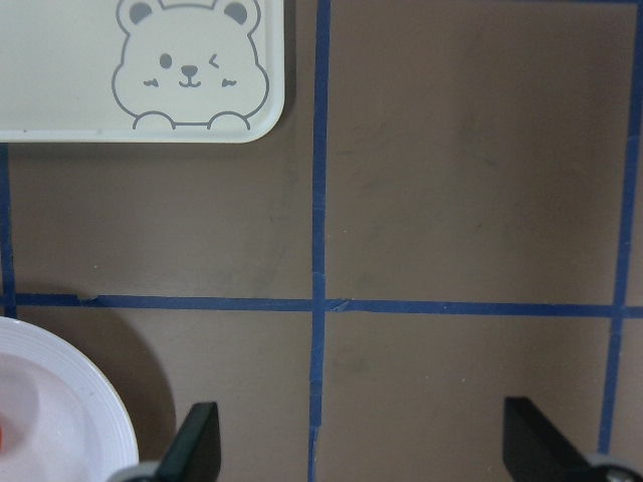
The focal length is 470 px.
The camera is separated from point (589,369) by 14.8 in.
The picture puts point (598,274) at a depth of 14.4 in.
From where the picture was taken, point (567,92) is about 13.6 in away.
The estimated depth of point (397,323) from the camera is 14.6 in.
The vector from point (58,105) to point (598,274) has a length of 17.0 in.
